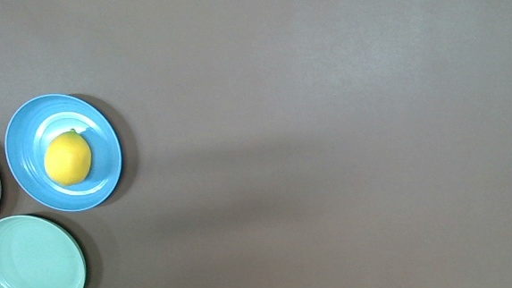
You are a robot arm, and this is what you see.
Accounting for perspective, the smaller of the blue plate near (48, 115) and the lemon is the lemon.
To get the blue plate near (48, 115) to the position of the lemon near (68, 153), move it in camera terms 6cm to the right, 7cm down and 4cm back.
